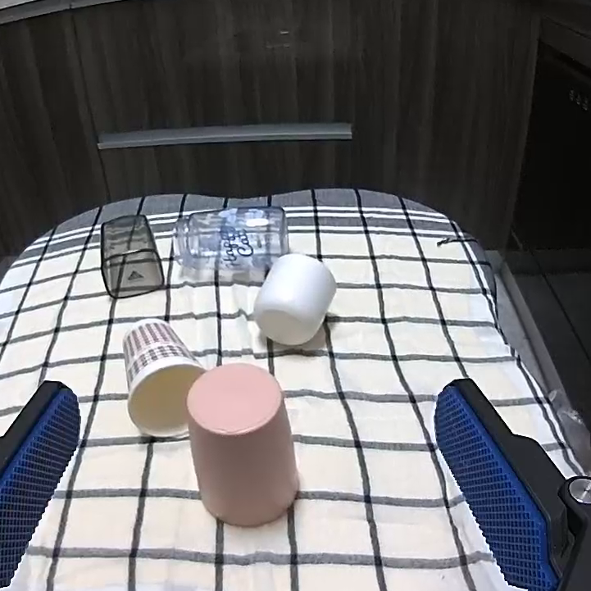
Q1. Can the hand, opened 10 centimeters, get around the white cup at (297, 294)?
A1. Yes

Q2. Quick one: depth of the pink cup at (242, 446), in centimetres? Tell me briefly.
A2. The camera sees the pink cup at (242, 446) at a depth of 28 centimeters.

